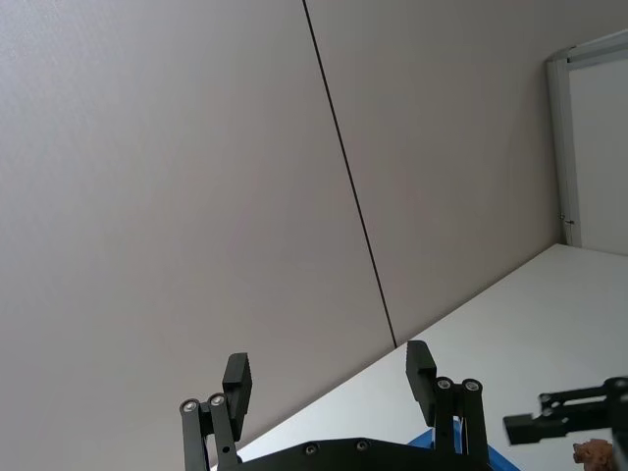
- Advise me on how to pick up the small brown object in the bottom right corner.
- Move the nearby black gripper part clear of it first, then grip it gently around its body.
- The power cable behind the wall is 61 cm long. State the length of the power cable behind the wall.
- The power cable behind the wall is 61 cm long.
- Straight-line distance, pixel (428, 372) to the wall at (197, 196), in millimeters?
- 358 mm
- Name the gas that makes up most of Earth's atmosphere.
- Nitrogen makes up most of Earth's atmosphere.
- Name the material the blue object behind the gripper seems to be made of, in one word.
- Plastic
- Find the distance between the wall at (197, 196) and the camera. Give it in millimeters.
- 452 mm
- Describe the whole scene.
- A tilted view shows a white surface meeting a plain pale grey wall with a thin dark seam running down it. Black gripper fingers reach in from the bottom, with another black jointed part at the lower right beside a small brown object. Part of something blue shows behind the gripper, and a pale framed panel stands at the right edge.
